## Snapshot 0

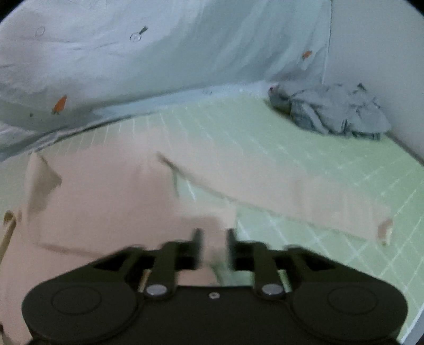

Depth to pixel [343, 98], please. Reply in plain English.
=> About 415 mm from the camera.
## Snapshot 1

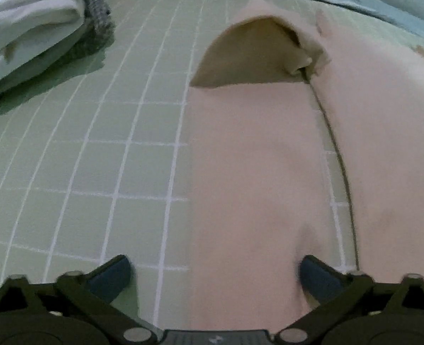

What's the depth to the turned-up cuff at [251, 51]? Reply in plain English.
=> The depth is 210 mm.
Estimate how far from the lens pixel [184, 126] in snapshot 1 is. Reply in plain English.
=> I'd say 204 mm.
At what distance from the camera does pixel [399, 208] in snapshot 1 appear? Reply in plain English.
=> Approximately 164 mm.
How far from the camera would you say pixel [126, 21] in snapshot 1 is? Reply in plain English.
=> 321 mm.
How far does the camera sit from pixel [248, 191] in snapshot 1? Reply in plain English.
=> Depth: 172 mm.
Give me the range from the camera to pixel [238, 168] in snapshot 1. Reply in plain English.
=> Around 182 mm.
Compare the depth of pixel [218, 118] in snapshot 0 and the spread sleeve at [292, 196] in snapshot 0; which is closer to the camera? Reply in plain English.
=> The spread sleeve at [292, 196] in snapshot 0 is nearer.
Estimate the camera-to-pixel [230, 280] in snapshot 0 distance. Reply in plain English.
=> Somewhere near 171 mm.
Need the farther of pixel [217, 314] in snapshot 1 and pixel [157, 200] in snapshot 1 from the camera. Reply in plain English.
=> Looks like pixel [157, 200] in snapshot 1.
